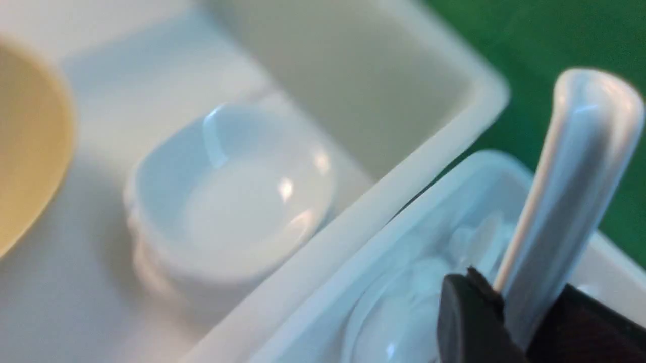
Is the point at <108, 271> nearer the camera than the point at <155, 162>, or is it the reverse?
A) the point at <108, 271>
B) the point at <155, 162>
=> B)
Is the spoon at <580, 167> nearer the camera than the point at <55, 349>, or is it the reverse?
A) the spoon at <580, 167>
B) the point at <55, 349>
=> A)
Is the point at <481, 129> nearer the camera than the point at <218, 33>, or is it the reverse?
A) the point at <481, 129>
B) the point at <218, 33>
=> A)
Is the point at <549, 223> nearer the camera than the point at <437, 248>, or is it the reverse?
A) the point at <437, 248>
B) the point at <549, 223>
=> B)
